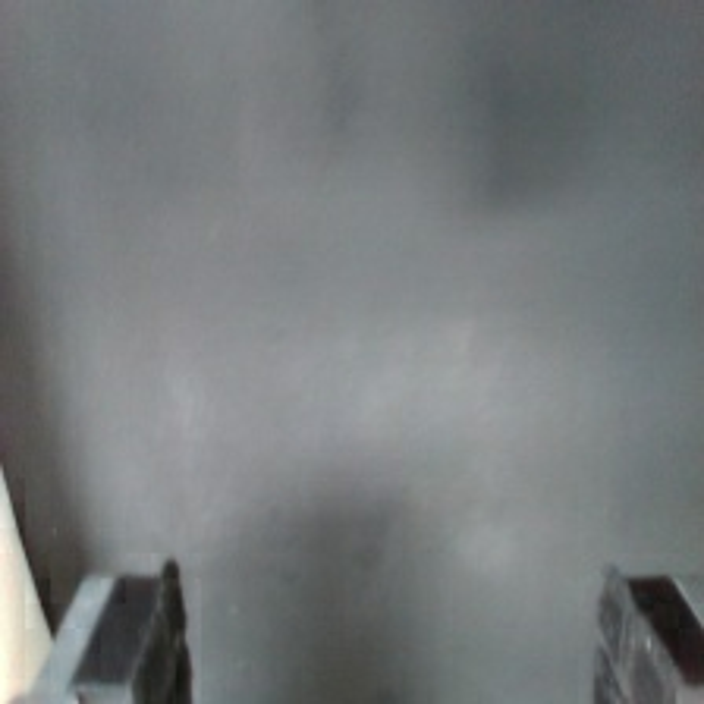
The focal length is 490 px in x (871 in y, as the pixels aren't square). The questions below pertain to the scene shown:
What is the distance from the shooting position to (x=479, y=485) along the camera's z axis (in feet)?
0.435

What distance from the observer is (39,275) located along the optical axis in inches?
4.59

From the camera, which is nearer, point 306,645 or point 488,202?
point 488,202

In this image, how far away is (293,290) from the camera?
11.8 centimetres

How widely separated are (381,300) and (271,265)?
0.086ft

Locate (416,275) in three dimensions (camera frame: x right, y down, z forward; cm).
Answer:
(1.4, -0.9, 11.6)

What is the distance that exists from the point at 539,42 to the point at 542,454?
5.9 centimetres

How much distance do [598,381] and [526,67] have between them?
0.162 ft

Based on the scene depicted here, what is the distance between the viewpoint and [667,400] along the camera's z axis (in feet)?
0.411

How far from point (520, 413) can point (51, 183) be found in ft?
0.375

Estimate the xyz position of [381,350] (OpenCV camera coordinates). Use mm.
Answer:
(6, 1, 122)

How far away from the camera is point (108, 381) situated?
0.408ft

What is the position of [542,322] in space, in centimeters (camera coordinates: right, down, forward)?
(4.5, -0.3, 12.0)

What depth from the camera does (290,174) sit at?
0.110 metres

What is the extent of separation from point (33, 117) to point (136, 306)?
0.030m

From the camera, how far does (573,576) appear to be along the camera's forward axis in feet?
0.461

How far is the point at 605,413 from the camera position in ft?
0.415

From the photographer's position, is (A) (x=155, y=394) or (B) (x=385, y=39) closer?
(B) (x=385, y=39)

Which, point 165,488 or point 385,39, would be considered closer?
point 385,39

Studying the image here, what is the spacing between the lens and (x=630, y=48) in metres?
0.103

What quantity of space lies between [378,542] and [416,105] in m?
0.068
